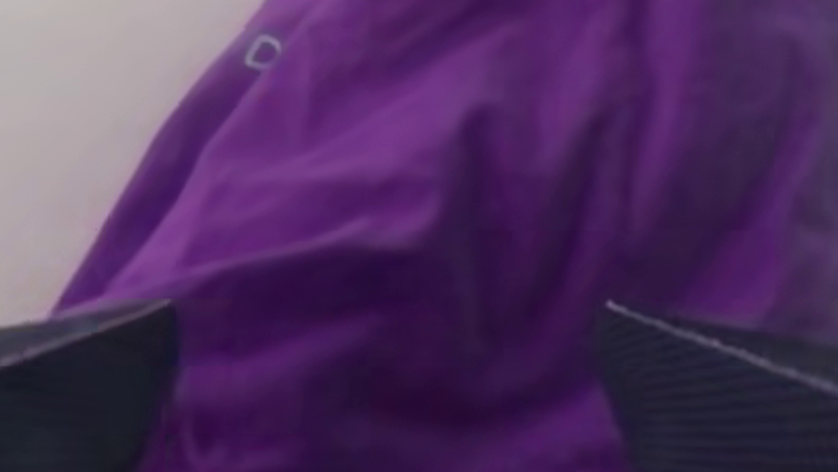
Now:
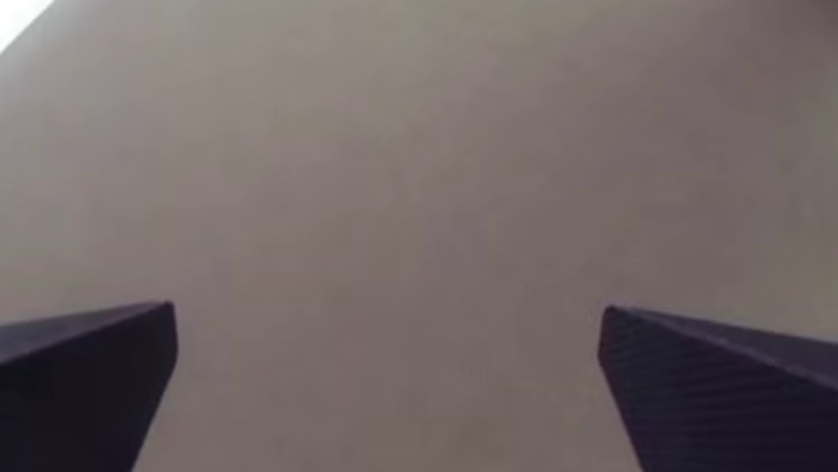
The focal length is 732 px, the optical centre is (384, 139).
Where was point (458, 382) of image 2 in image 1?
out of view
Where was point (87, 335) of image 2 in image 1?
on the gripper
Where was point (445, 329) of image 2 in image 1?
out of view
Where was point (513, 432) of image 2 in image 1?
out of view
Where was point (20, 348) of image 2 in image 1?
on the gripper
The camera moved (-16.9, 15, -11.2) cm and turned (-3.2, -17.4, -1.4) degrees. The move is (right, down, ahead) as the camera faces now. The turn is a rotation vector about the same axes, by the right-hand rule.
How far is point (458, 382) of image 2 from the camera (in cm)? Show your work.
Same point in image 1: out of view, so can't triangulate
Depth by eye ≈ 24.5 cm
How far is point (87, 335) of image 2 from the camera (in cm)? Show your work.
Same point in image 1: it moves with the camera, so can't triangulate
Depth by eye ≈ 8.2 cm
